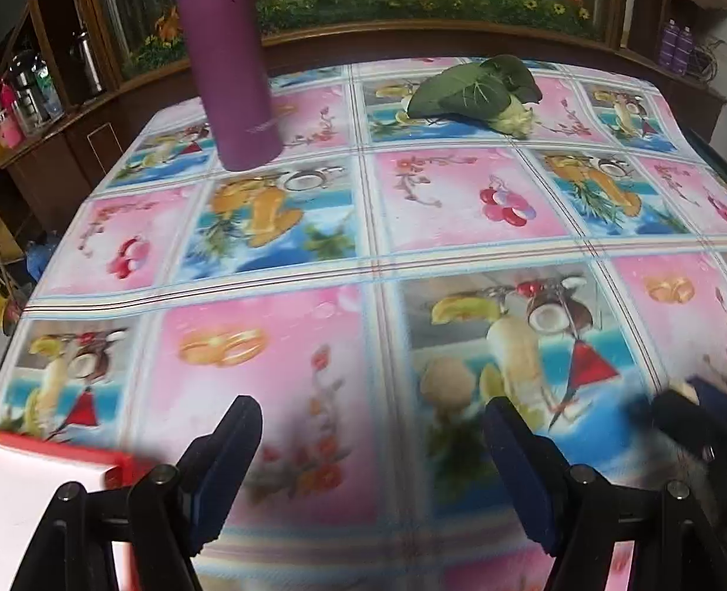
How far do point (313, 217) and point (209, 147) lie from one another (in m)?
0.20

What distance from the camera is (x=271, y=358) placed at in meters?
0.18

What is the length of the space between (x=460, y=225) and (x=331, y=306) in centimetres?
10.2

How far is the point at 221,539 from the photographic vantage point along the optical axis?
12.3 centimetres

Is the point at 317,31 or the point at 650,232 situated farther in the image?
the point at 317,31

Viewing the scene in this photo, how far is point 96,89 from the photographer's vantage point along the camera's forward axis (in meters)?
0.93

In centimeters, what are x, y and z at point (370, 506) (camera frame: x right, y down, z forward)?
(0.3, 8.6, 13.2)

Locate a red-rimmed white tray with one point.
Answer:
(23, 471)

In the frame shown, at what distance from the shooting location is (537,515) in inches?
2.56

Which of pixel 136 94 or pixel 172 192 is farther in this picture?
pixel 136 94

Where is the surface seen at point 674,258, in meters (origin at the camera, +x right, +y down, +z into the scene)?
(0.235, -0.030, 0.199)

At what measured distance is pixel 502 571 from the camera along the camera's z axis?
0.11 m

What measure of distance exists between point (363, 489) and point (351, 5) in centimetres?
124.3

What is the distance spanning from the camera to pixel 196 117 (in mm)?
394

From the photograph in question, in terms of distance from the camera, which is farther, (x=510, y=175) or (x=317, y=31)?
(x=317, y=31)

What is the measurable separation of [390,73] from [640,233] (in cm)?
32.5

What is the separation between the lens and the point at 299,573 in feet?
0.37

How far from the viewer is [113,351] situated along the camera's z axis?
19.1 cm
